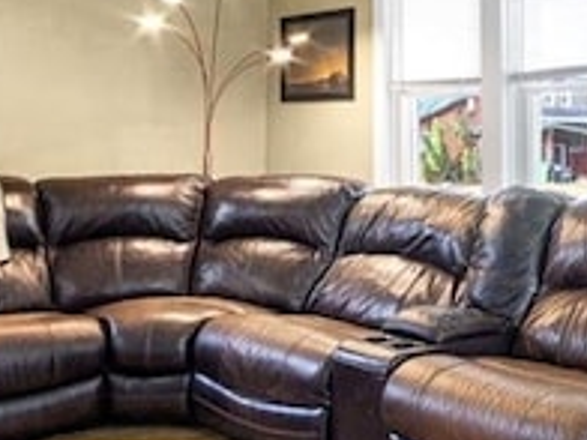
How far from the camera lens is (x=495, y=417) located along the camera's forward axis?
10.2 feet

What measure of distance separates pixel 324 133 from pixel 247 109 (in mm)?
610

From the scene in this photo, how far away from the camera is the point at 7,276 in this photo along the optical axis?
5.02 metres

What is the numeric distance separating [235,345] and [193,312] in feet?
1.71

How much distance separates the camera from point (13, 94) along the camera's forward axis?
5.55 m

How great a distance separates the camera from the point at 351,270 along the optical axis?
15.5ft

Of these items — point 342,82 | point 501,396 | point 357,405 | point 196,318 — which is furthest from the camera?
point 342,82

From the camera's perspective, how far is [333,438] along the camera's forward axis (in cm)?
388

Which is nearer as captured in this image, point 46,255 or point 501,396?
point 501,396

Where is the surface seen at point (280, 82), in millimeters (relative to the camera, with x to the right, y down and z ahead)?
(-63, -776, 6194)

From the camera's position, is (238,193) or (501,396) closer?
(501,396)

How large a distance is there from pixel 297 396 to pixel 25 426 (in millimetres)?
1183

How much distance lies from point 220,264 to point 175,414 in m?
0.85

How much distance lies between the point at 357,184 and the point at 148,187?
1021 millimetres

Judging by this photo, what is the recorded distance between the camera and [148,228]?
5430mm

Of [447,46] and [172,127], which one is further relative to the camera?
[172,127]

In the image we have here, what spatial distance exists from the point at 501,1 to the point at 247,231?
1.65m

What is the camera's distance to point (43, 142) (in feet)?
18.6

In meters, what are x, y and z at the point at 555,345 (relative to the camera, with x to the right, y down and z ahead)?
(0.90, 0.44, 3.67)

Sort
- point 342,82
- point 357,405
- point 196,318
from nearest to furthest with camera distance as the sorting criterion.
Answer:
1. point 357,405
2. point 196,318
3. point 342,82

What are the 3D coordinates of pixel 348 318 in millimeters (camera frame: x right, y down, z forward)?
(237, 408, 4545)

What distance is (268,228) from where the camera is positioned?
526cm

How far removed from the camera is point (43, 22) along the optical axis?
18.4ft
